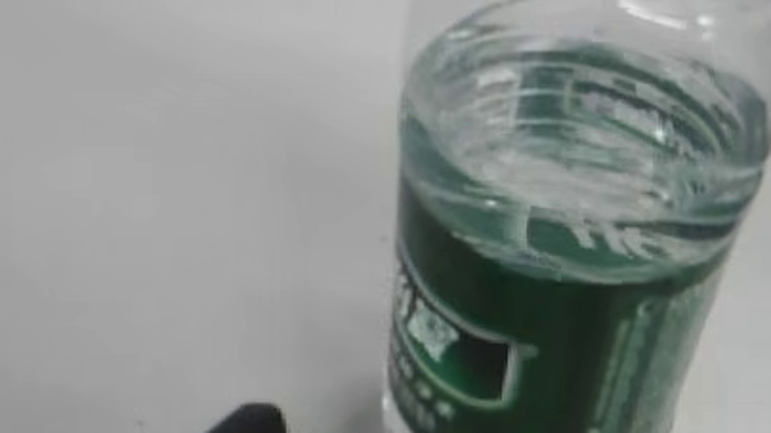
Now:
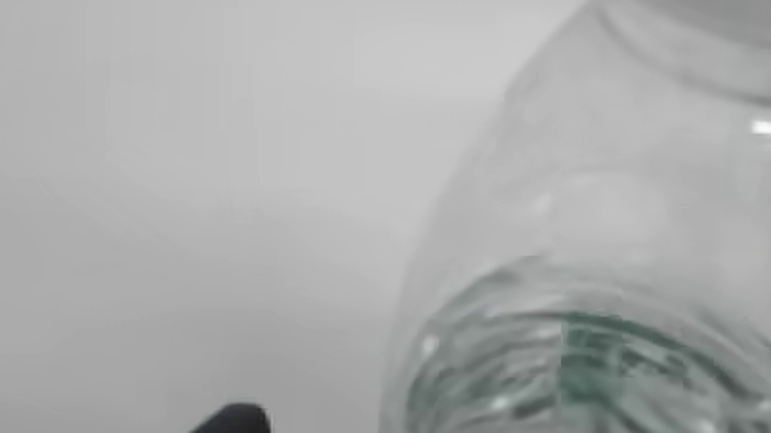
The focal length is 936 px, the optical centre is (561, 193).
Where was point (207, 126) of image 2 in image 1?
out of view
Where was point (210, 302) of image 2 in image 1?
[281, 116]
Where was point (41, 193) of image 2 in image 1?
[139, 30]
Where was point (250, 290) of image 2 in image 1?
[316, 111]
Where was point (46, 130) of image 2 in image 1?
out of view
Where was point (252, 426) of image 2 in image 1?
on the gripper
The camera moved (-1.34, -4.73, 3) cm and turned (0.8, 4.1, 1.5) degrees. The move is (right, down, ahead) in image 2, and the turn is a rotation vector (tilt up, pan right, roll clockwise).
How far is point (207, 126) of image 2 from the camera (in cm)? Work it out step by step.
Match in image 1: out of view, so can't triangulate
Depth by eye ~ 32.0 cm
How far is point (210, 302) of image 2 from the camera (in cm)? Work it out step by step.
Match in image 1: (281, 116)
Lens distortion: small
Corrected for the turn = (281, 116) rotated by (-0.8, -4.1, -1.5) degrees = (205, 136)
Disparity in y = 136 - 302 = -166 px
Pixels from centre = 136 - 193 = -57 px
Depth = (focal length * move down - pixels from centre * move ahead) / disparity = (936 * (-4.73) - (-57) * 3) / (-166) = (-4427.28 - (-171)) / (-166) = -4256.28 / (-166) = 25.6 cm
